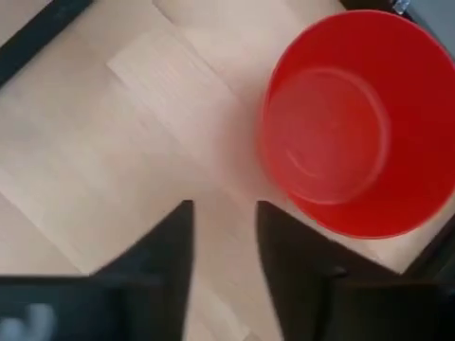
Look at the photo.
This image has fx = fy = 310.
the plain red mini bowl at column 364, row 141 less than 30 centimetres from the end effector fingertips Yes.
